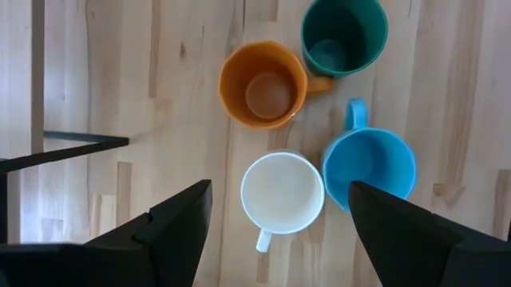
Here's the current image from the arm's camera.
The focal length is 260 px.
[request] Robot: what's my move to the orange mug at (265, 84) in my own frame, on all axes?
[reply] 1 millimeter to the left; 14 millimeters up; 254 millimeters forward
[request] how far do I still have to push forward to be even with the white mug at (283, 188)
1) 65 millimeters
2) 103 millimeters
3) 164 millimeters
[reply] 3)
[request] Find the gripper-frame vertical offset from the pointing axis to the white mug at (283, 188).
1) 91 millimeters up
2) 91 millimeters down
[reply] 2)
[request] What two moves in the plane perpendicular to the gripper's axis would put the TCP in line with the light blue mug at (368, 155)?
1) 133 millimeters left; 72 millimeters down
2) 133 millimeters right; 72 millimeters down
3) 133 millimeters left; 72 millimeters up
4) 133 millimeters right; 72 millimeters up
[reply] 2)
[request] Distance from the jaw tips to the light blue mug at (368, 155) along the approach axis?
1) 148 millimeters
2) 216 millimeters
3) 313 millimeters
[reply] 2)
